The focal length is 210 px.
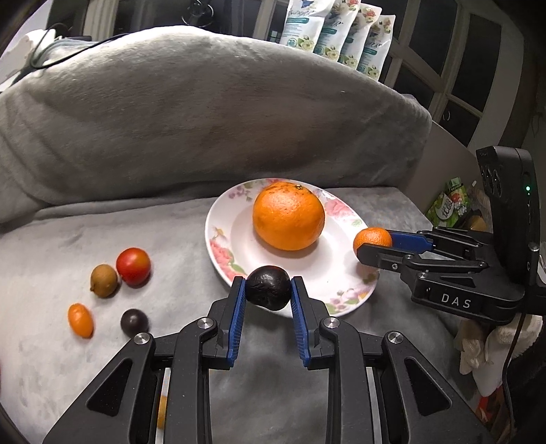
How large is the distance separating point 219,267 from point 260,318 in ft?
0.181

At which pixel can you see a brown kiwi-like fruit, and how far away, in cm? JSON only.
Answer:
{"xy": [103, 280], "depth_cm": 12.7}

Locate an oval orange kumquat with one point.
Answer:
(81, 320)

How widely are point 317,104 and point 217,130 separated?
123 millimetres

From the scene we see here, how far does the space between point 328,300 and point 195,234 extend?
0.145m

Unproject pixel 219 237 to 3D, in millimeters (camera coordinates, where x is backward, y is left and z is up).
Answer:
(-187, 48, -14)

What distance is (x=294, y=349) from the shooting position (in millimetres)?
148

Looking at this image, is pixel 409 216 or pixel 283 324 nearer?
pixel 283 324

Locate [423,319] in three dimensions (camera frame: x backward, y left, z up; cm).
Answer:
(-18.2, -17.6, -11.1)

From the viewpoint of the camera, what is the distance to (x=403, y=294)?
207 mm

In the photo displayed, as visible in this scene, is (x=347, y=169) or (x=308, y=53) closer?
(x=308, y=53)

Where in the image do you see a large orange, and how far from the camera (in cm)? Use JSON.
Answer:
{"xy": [288, 216], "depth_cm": 18.3}

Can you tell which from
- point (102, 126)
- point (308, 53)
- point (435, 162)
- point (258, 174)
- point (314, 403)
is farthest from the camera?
point (435, 162)

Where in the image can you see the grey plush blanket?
[64,240]

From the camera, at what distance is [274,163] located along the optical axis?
0.265m

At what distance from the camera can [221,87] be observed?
167mm

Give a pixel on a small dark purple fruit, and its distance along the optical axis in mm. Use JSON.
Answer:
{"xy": [134, 323], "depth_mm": 118}

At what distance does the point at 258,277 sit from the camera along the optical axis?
11.0cm

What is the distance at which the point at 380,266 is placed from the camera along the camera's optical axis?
0.487 feet

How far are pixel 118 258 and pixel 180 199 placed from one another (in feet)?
0.394

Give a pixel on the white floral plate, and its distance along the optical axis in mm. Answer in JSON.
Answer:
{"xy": [217, 247], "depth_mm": 173}

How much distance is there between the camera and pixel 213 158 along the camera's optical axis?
22.0 centimetres

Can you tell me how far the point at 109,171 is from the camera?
0.177 m
